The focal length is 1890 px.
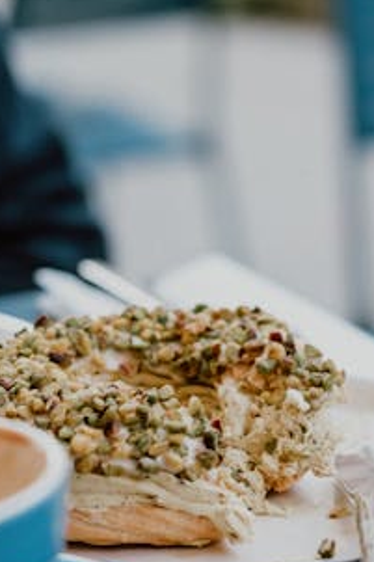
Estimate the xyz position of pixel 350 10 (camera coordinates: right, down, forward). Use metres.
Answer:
(0.23, -0.38, 2.68)

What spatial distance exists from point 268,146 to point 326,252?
3.74 ft

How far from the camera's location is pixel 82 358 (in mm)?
881

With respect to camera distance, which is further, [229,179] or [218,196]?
[229,179]

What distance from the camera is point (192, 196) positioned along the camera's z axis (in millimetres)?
5034

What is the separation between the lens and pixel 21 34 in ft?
11.9

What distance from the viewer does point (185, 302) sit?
3.63 feet

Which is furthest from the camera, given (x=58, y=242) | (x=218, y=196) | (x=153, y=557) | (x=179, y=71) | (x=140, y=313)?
(x=179, y=71)

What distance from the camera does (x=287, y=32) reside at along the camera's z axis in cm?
744

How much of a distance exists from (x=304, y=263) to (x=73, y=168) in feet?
9.07

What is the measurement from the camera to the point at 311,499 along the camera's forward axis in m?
0.83

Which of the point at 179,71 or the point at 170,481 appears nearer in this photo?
the point at 170,481

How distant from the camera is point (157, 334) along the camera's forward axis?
35.2 inches

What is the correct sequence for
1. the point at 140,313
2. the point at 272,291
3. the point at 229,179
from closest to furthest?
the point at 140,313, the point at 272,291, the point at 229,179

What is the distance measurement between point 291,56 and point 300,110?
102cm

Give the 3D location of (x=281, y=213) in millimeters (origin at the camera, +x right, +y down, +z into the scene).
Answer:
(239, -171, 4770)

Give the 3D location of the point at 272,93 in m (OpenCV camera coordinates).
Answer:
(0.28, -0.62, 6.25)

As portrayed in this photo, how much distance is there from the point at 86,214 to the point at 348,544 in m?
0.79

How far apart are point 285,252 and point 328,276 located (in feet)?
0.75

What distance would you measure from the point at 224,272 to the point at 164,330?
0.87ft

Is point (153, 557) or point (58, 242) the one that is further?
point (58, 242)

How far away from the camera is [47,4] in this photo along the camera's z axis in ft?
11.8

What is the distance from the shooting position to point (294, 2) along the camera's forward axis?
24.7 feet
